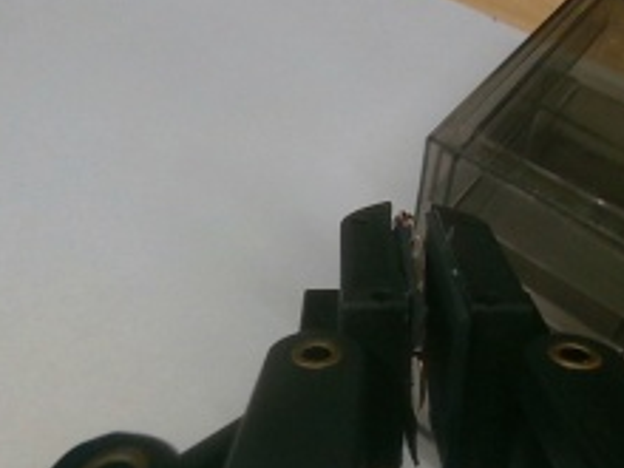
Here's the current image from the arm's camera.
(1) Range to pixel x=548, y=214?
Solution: 6.8 in.
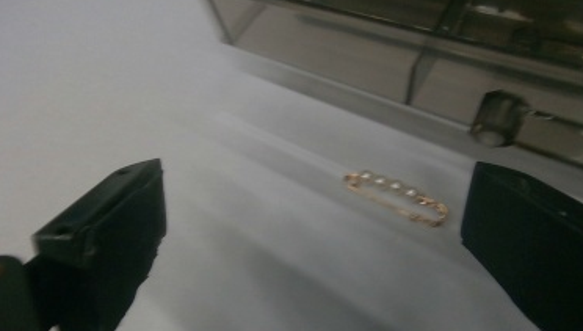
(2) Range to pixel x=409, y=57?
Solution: 3.5 in.
